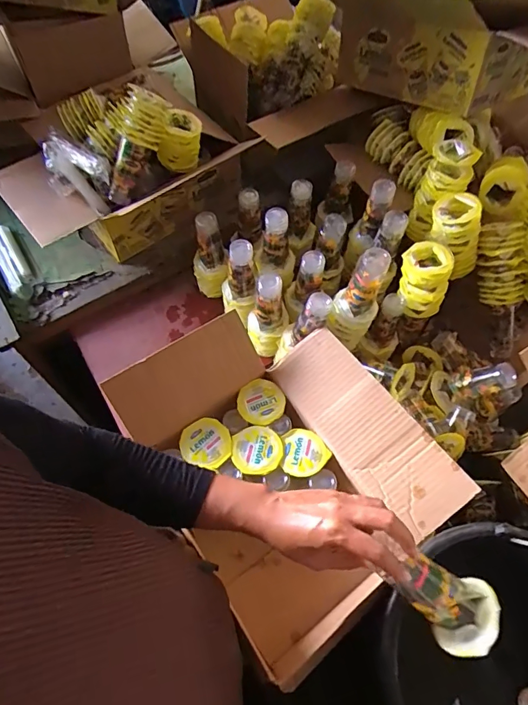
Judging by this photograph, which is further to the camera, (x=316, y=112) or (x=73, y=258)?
(x=316, y=112)

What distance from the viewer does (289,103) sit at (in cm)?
98.8

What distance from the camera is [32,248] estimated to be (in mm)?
878

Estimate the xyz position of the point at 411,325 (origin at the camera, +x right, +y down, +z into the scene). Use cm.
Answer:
(27.9, -5.2, 81.6)

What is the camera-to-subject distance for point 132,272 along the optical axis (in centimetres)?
89.7

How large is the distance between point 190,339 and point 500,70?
29.29 inches

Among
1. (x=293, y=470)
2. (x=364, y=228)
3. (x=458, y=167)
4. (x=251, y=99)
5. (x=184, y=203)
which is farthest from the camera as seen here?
(x=251, y=99)

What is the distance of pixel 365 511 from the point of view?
0.401 m

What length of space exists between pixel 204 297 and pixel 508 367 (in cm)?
57.4

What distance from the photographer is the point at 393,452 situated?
2.023 ft

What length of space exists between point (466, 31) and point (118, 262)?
74.8 centimetres

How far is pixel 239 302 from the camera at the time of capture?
80.8cm

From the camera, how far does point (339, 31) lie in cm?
91.8

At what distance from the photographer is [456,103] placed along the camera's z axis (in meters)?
0.797

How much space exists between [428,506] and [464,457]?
0.729ft

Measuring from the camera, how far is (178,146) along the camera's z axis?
76.5cm

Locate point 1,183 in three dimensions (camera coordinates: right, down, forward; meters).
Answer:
(-0.508, -0.327, 0.833)

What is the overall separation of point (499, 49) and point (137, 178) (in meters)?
0.658

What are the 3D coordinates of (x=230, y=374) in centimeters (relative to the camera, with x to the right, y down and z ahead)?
(-5.4, 3.6, 70.1)

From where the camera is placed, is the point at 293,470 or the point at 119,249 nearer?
the point at 293,470

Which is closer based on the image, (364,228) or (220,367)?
(220,367)

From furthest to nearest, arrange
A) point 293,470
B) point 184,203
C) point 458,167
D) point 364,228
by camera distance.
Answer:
point 184,203
point 364,228
point 458,167
point 293,470

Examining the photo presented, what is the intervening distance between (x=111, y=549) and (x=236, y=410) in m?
0.366
